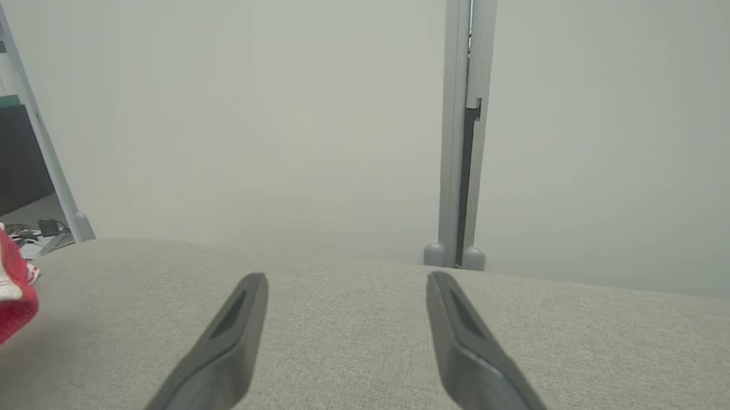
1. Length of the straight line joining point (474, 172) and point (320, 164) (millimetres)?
286mm
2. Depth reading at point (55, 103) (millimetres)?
929mm
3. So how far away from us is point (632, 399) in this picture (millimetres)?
253mm
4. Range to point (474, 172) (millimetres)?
705mm
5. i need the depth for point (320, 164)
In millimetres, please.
785mm
